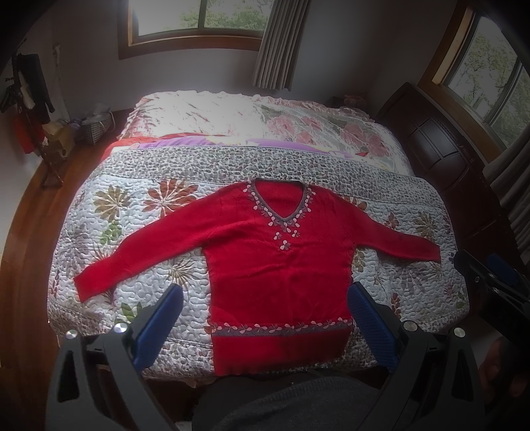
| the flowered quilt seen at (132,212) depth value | 529 mm |
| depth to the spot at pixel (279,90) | 1747 mm |
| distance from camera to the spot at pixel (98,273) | 424 mm |
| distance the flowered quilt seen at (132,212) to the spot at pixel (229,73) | 1795 mm |
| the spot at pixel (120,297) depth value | 412 mm |
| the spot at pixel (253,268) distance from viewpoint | 528 mm |
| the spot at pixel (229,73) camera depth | 1573 mm |
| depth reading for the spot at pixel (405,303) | 554 mm |
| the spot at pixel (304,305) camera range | 501 mm |
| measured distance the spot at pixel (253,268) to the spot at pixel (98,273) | 458 mm |
